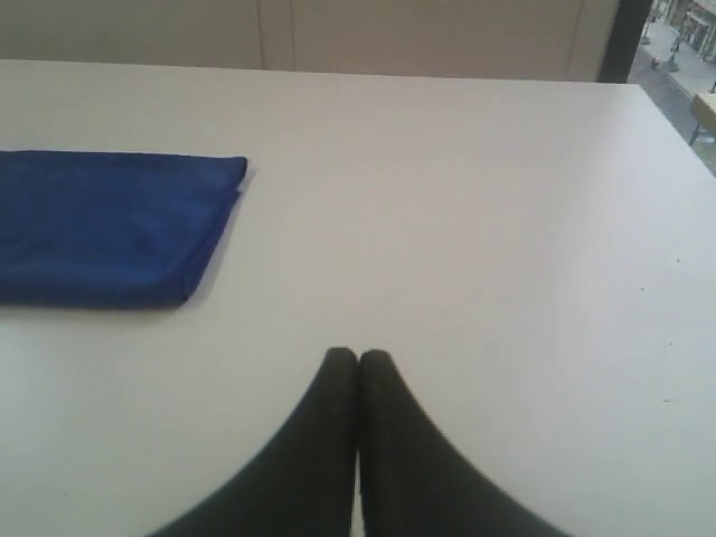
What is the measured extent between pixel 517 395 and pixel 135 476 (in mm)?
200

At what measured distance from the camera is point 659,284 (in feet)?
1.249

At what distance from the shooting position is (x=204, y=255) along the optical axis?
1.295 ft

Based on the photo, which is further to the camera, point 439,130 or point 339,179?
point 439,130

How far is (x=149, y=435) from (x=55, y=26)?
86.3 cm

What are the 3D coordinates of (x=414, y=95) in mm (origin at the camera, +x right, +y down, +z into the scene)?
(68, -176, 653)

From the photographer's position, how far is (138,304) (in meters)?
0.360

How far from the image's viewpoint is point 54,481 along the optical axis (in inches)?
10.42

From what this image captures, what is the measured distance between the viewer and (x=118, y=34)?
0.913 meters

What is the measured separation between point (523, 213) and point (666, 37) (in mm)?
3099

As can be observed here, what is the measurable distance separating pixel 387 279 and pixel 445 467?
0.311 m

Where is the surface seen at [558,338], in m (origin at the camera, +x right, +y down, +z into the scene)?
(0.124, 0.058, 0.341)

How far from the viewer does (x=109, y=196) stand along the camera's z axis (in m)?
0.455

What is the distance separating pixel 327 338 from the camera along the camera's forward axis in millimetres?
339

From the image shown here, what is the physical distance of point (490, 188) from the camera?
19.03 inches

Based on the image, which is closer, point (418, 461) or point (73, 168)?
point (418, 461)

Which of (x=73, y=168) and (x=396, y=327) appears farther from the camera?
(x=73, y=168)

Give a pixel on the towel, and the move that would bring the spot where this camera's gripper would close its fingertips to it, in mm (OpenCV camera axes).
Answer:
(106, 224), offset (-189, -47, 302)
